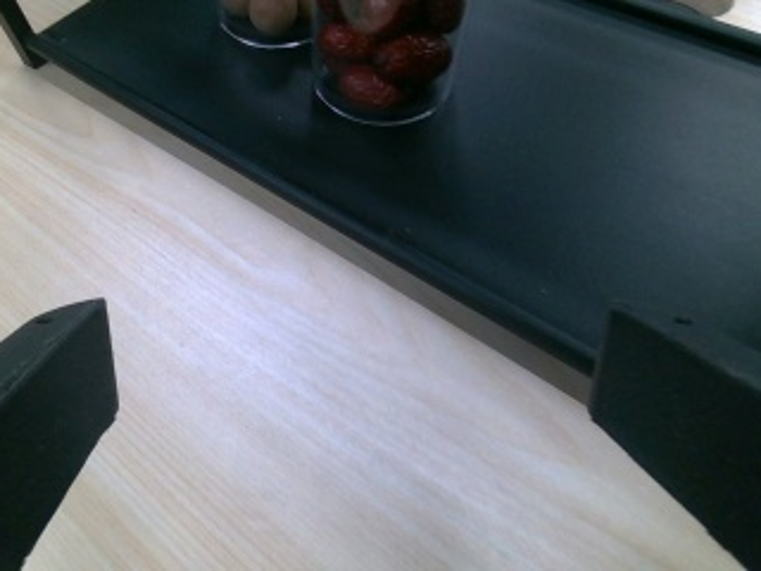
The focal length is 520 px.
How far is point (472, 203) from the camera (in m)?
0.205
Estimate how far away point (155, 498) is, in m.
0.161
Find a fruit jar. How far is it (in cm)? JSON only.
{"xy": [386, 41], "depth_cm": 20.4}
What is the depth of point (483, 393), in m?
0.174
